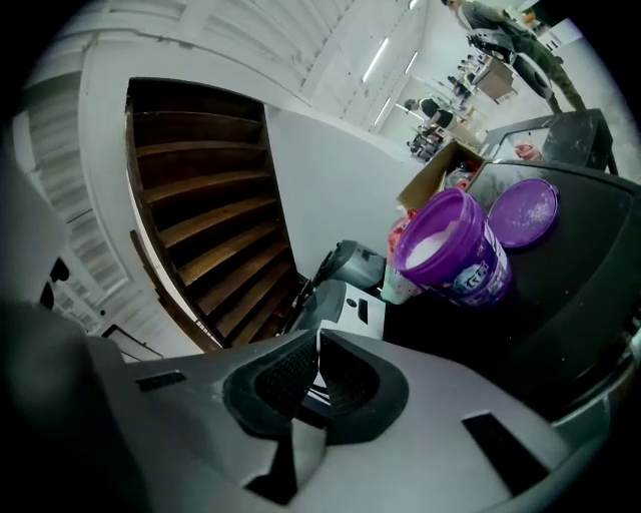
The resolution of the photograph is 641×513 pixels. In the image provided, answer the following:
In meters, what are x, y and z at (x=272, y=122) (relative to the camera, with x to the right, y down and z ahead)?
(-0.485, -1.417, 1.261)

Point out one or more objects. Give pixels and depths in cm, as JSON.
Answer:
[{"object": "tub", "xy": [456, 250], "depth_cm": 14.5}]

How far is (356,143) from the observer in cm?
116.8

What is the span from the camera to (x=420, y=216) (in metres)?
0.28

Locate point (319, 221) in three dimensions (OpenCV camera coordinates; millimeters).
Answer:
(15, -368, 1607)

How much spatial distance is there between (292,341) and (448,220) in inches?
13.41

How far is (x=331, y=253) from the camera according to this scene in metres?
1.53

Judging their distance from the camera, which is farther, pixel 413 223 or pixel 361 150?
pixel 361 150

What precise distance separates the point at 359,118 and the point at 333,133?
3.04 metres

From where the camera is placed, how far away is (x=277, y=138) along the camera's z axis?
1.33m

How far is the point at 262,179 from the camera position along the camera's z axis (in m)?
1.39

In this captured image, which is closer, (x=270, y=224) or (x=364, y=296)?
(x=364, y=296)

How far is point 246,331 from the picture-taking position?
1344mm

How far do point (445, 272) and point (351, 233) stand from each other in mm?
1425

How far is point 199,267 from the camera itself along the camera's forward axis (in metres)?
0.92

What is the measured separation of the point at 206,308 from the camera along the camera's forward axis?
3.100 feet

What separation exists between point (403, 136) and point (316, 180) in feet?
13.93

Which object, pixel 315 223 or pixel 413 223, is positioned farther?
pixel 315 223
